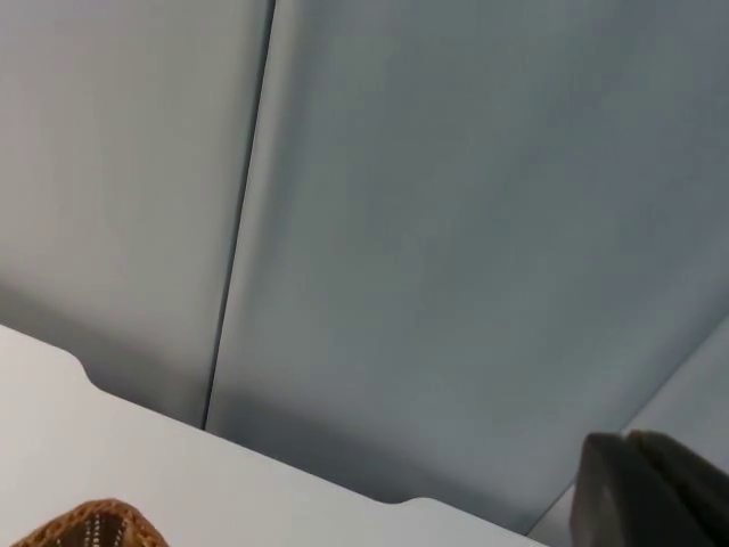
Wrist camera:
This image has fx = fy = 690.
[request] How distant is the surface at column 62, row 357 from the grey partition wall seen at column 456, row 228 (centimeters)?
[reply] 46
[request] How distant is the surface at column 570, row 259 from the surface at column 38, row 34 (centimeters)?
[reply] 48
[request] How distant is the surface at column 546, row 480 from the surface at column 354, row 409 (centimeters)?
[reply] 22
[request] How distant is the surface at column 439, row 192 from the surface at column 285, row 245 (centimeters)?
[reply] 16
